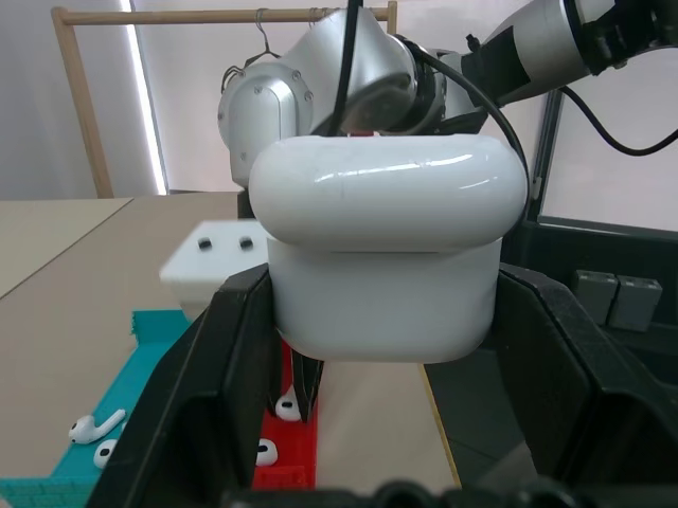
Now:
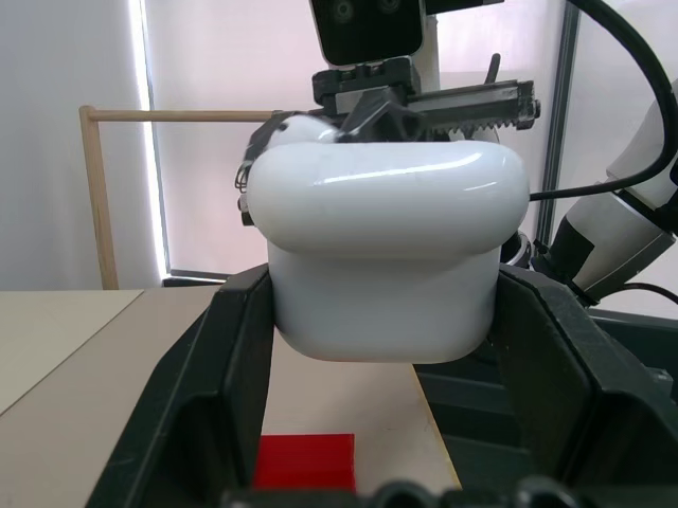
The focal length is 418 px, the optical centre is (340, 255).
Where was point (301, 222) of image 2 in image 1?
moved
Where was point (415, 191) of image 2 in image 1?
moved
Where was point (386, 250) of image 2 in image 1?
moved
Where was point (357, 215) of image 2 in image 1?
moved
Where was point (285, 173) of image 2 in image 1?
moved
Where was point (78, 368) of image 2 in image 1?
[70, 265]
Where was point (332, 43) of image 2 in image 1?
out of view
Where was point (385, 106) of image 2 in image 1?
moved
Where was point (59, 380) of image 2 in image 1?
[52, 275]
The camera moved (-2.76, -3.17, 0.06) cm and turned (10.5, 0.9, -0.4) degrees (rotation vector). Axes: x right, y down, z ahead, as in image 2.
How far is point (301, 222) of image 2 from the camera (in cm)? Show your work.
In image 1: it moved, so can't triangulate
Depth by eye ≈ 7.5 cm
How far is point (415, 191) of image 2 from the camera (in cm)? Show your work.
In image 1: it moved, so can't triangulate
Depth by eye ≈ 7.2 cm
